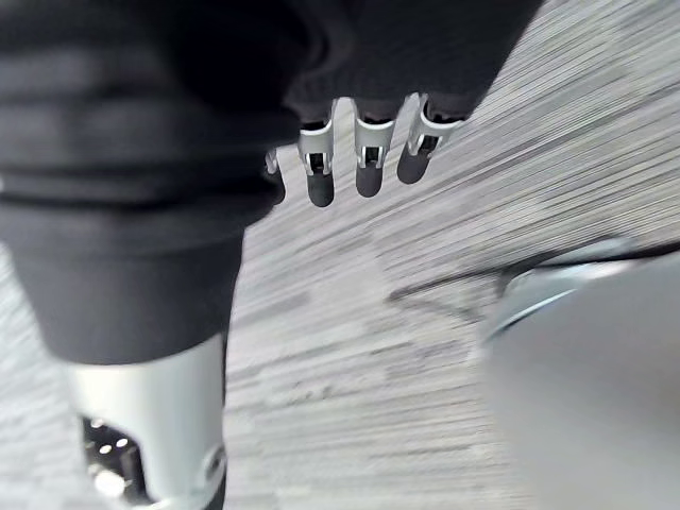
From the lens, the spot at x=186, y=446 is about 0.120 m away.
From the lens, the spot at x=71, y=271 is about 0.067 m away.
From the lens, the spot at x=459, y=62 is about 0.072 m away.
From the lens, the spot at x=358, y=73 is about 0.072 m away.
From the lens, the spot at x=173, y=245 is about 0.067 m away.
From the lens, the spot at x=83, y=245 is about 0.061 m away.
